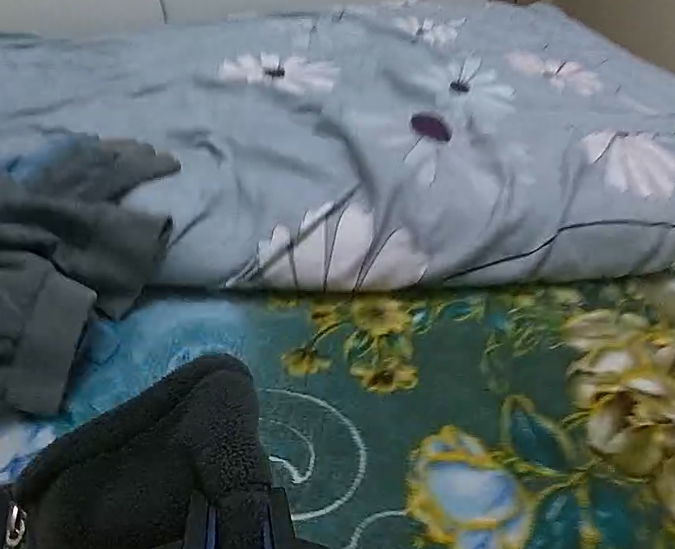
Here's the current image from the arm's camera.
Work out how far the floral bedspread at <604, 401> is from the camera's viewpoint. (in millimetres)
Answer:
298
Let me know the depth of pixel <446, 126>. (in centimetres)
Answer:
46.4
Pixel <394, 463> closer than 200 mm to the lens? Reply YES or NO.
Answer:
NO
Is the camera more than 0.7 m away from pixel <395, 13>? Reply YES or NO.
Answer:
YES
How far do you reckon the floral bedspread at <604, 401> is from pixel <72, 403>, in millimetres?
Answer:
366
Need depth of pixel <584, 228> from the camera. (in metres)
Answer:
0.371
